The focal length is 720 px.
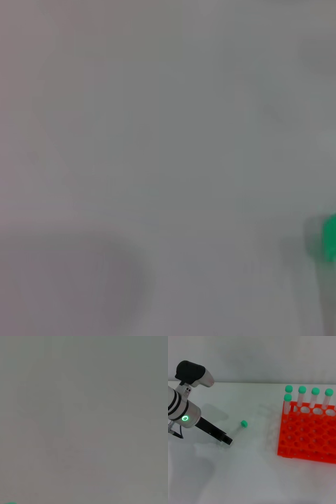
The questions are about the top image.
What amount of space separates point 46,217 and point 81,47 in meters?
0.063

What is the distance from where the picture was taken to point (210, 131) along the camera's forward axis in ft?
0.789

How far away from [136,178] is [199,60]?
5.2 cm

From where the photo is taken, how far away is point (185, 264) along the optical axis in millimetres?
219

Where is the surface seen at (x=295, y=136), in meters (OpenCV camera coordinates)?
(0.044, -0.011, 0.245)

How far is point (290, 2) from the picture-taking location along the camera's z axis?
27.1 cm

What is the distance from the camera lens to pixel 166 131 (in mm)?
238

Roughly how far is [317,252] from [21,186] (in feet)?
0.310

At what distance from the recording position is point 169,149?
235 mm

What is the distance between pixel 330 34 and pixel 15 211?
0.436 feet

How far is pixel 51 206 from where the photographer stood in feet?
0.725

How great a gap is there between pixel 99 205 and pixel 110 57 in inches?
2.18

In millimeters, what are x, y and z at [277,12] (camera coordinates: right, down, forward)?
(41, -59, 268)

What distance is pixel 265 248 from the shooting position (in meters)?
0.225

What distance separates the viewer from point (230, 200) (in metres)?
0.230

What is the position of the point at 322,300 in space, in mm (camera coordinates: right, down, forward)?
(48, 41, 220)

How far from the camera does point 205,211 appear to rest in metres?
0.227

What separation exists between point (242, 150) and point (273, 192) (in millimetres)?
18
